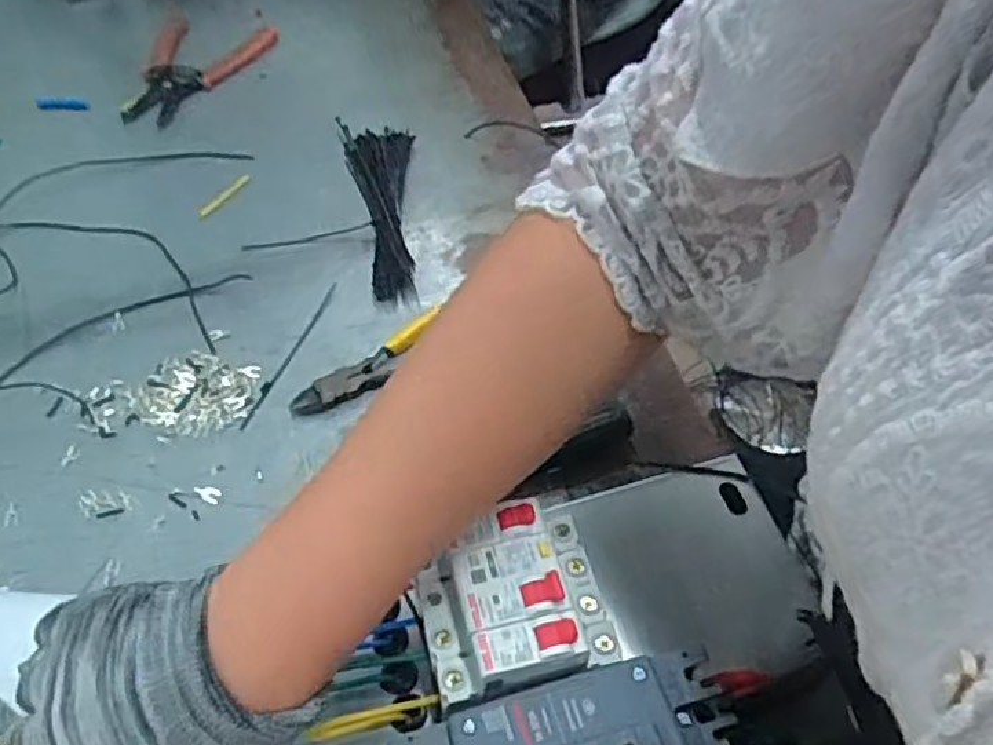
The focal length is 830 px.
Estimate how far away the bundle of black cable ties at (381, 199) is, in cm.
58.7
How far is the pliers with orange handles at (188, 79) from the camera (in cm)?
71.6
